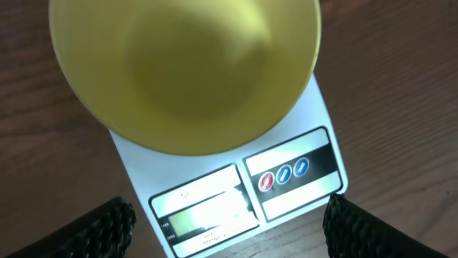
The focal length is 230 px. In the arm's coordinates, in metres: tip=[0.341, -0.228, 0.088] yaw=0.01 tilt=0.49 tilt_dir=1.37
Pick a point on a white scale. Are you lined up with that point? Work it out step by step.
White scale: at (217, 197)
Spot straight below the gripper: (218, 177)
Error right in the image ≈ 0.000 m
Error up in the image ≈ -0.015 m
Image right, in the arm's axes = (cos(yaw), sin(yaw)) = (cos(0.01), sin(0.01)) = (1.000, 0.010)
Image up, in the arm's axes = (-sin(yaw), cos(yaw)) = (-0.010, 1.000)
Move = error right · image right + error up · image up = 0.000 · (1.000, 0.010) + (-0.015) · (-0.010, 1.000) = (0.000, -0.015) m
Goal = tip + move = (0.341, -0.228) + (0.000, -0.015) = (0.341, -0.243) m
Distance to move = √(0.000² + (-0.015)²) = 0.015 m
Lined up (within 0.02 m)? 0.015 < 0.02, so yes
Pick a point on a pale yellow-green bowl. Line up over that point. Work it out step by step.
Pale yellow-green bowl: at (188, 70)
Spot straight below the gripper: (218, 177)
Error right in the image ≈ -0.020 m
Error up in the image ≈ 0.071 m
Image right, in the arm's axes = (cos(yaw), sin(yaw)) = (cos(0.01), sin(0.01)) = (1.000, 0.010)
Image up, in the arm's axes = (-sin(yaw), cos(yaw)) = (-0.010, 1.000)
Move = error right · image right + error up · image up = -0.020 · (1.000, 0.010) + 0.071 · (-0.010, 1.000) = (-0.021, 0.071) m
Goal = tip + move = (0.341, -0.228) + (-0.021, 0.071) = (0.320, -0.157) m
Distance to move = √((-0.021)² + 0.071²) = 0.074 m
Lined up before moving (within 0.02 m)? 0.074 ≥ 0.02, so no
